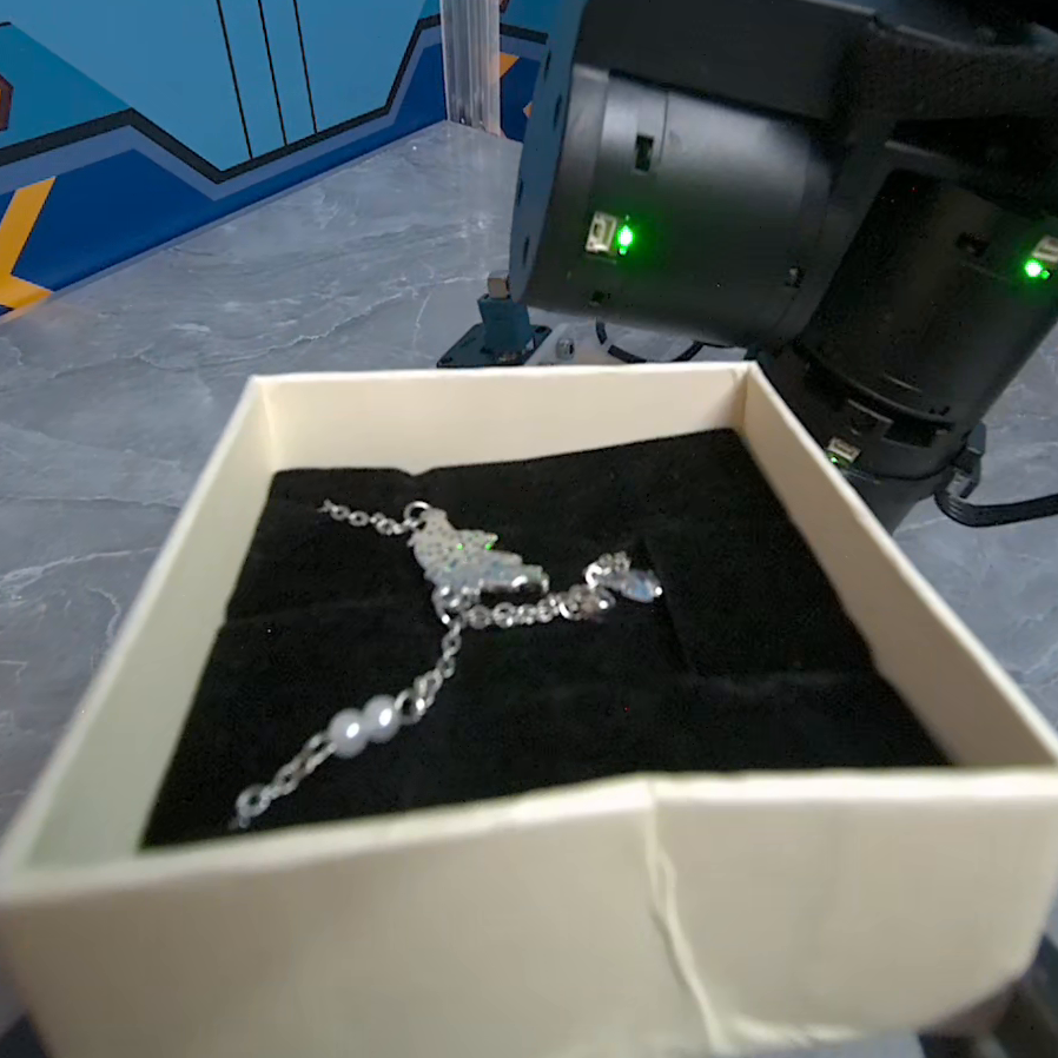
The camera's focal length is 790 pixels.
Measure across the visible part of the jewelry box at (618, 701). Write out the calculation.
True span ~ 8.1 cm
Edges: (35, 788), (978, 649)
Span in pixels = sqrt((978 - 35)**2 + (788 - 649)**2) = 953 px
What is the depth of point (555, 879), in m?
0.058
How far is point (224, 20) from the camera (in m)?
0.609
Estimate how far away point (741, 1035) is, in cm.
6.4
